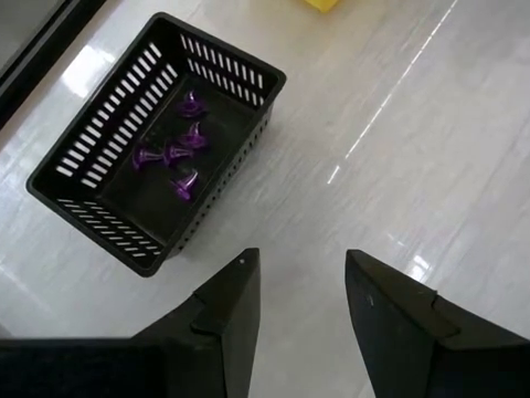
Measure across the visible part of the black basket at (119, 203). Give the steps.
Real span ~ 15.4 cm
Opposite edges: (88, 235), (229, 45)
Span in pixels = sqrt((229 - 88)**2 + (235 - 45)**2) = 237 px
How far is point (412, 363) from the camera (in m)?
0.066
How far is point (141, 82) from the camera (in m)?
0.267
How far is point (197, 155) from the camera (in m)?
0.280
